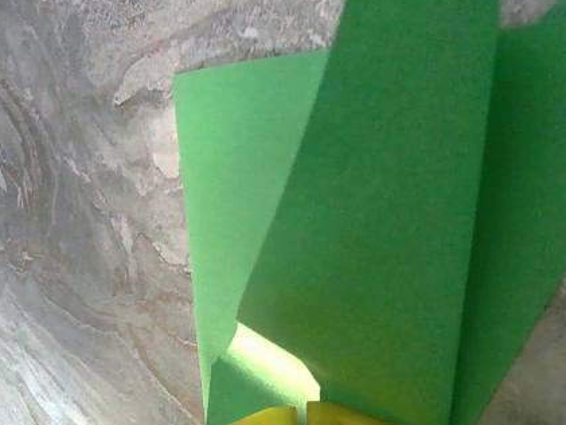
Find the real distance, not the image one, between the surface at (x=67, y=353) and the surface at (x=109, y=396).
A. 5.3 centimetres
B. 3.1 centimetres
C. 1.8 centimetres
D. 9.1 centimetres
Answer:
B
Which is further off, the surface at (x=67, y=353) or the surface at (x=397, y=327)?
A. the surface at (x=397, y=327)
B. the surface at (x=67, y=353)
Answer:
B
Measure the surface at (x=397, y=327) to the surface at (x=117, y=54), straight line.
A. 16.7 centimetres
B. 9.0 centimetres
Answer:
B
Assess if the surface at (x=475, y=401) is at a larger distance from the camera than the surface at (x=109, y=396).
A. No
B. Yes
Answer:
A
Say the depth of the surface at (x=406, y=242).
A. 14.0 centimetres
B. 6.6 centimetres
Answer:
B
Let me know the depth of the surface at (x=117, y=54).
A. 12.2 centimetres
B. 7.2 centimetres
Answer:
A
